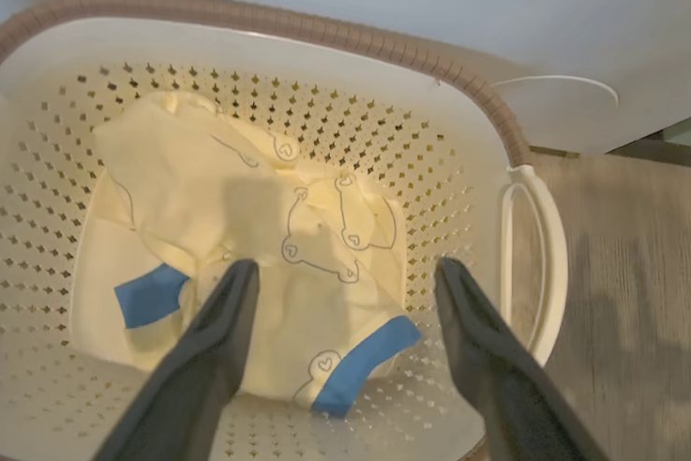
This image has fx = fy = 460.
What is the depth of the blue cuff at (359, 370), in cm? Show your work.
Real span ≈ 8.3 cm
Endpoints: (320, 411), (409, 319)
Apparent span = √((409 − 320)² + (411 − 319)²) = 128 px
Distance from the camera = focal length × real span ÷ apparent span = 460 × 8.3 ÷ 128 = 29.8 cm
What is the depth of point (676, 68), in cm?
25.5
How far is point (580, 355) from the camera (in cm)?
39.9
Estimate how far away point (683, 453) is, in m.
0.401
